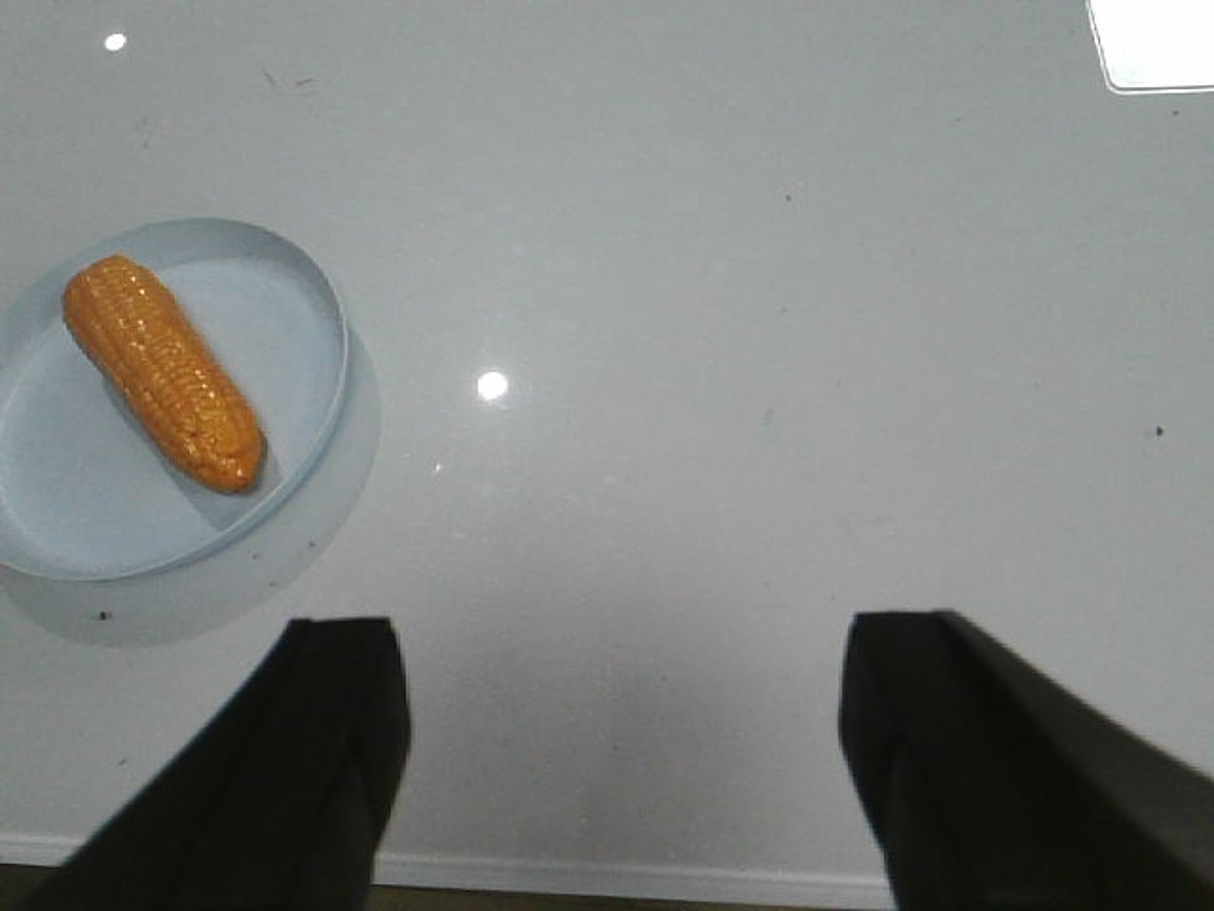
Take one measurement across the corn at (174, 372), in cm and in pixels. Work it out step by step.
Actual span ≈ 4.0 cm
Edges: (129, 407), (207, 347)
Span in pixels = √((207 − 129)² + (407 − 347)²) = 98 px
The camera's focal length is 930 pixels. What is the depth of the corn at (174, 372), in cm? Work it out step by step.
Depth = focal length × actual span / span in pixels = 930 × 4.0 / 98 = 38.0 cm
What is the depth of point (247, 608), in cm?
38.1
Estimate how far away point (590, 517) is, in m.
0.382
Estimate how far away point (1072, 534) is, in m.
0.357
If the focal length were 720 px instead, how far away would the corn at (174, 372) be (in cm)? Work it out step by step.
Depth = focal length × actual span / span in pixels = 720 × 4.0 / 98 = 29.4 cm
